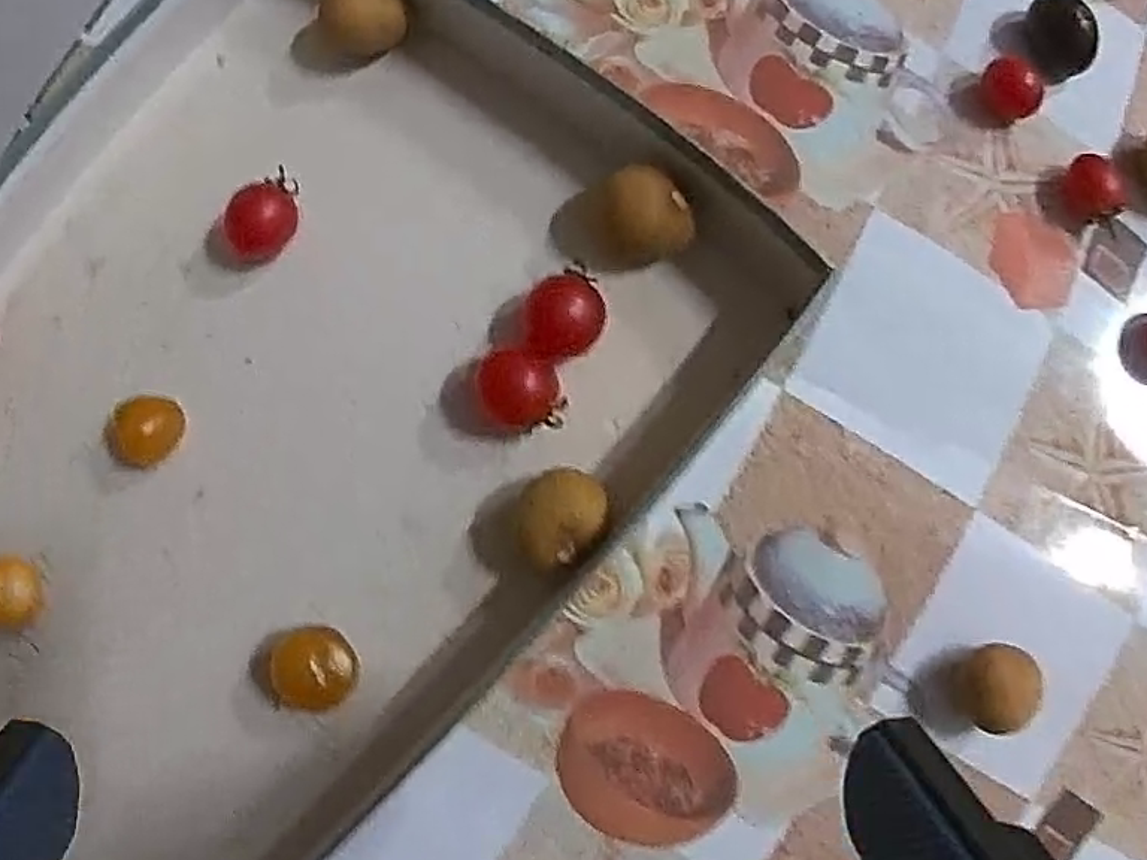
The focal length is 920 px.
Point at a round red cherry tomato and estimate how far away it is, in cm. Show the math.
Pixel: (568, 308)
Edges: (522, 335), (604, 299)
Size in the image = sqrt((604 - 522)**2 + (335 - 299)**2) = 90 px
True size ~ 2.3 cm
Depth = focal length * true size / size in the image = 920 * 2.3 / 90 = 23.5 cm
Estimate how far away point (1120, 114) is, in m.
0.230
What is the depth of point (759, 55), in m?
0.252
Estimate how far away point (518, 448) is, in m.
0.250
